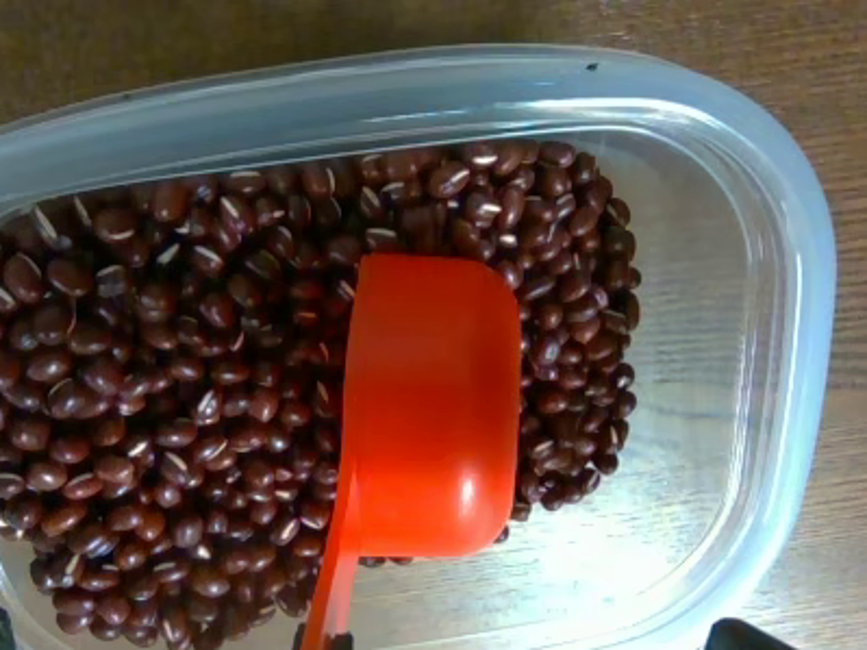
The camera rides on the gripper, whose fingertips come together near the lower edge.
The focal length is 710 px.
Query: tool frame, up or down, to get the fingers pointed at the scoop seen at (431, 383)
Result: It's up in the gripper's frame.
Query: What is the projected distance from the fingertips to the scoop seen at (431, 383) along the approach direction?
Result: I'd say 3.6cm.
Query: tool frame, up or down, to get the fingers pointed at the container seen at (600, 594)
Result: Go down.
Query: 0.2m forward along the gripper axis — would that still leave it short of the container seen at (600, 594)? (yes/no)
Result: no
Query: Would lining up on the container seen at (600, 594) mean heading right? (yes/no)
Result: yes
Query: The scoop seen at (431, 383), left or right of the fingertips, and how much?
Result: From here, 1.1cm to the right.
